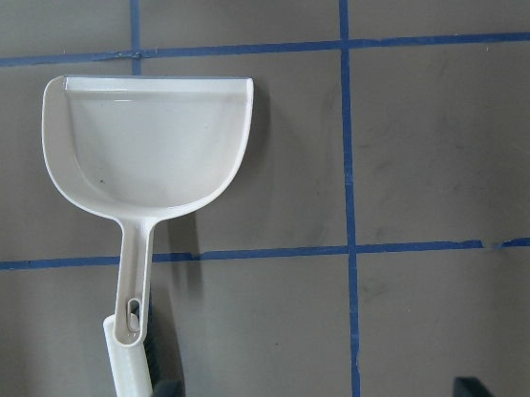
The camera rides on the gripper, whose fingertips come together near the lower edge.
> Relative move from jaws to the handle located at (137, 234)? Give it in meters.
0.163 m to the left, 0.025 m up, 0.301 m forward
